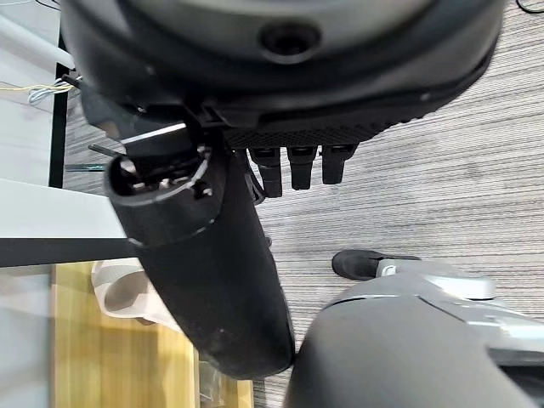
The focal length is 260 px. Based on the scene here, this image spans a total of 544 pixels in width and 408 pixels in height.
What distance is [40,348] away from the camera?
16.63 inches

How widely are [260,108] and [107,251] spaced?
31.2 centimetres

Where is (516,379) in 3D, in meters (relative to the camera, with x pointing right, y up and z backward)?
(0.091, -0.063, -0.094)

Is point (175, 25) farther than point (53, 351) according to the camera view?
No

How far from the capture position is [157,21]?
41 mm

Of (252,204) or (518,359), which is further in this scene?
(518,359)

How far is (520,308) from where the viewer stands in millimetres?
459

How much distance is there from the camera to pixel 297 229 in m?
0.615

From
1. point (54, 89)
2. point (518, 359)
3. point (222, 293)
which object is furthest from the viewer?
point (54, 89)

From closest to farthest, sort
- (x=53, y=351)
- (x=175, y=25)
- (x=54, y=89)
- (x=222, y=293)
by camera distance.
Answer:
1. (x=175, y=25)
2. (x=222, y=293)
3. (x=53, y=351)
4. (x=54, y=89)

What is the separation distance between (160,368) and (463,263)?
57.2cm

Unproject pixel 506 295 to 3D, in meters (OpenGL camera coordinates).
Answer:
(0.430, -0.154, -0.469)

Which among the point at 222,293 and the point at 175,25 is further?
the point at 222,293

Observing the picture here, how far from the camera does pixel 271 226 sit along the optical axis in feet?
2.105

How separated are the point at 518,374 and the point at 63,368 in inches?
24.36

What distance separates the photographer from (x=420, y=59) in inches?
1.81

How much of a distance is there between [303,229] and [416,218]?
0.239 metres

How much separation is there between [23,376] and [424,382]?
1.896ft

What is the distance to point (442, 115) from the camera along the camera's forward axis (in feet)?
1.765

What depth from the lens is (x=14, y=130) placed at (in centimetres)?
89.3

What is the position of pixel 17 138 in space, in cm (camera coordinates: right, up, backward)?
(-88.5, 25.1, -90.0)

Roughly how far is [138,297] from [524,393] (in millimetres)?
426

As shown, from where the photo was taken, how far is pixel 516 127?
49.1 cm
